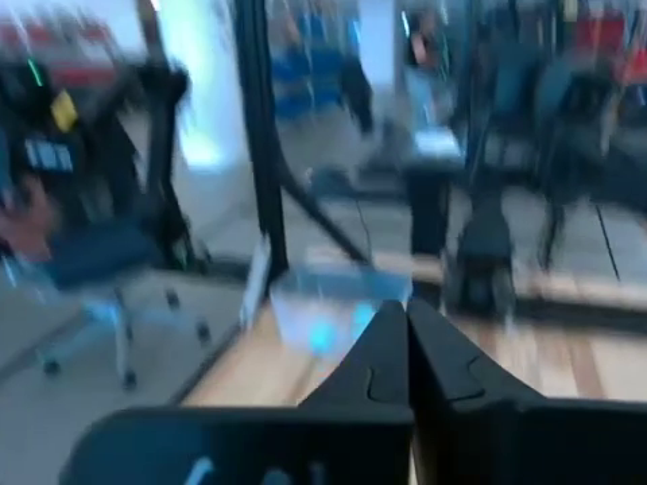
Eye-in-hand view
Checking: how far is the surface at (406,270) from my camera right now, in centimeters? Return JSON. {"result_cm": 81.3}
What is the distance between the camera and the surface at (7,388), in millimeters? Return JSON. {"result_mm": 1452}
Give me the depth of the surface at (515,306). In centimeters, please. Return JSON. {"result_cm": 72.5}
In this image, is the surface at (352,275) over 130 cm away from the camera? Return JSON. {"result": false}
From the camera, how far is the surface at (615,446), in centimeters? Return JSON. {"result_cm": 3.3}
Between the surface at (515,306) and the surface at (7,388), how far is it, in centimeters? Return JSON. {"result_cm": 156.3}
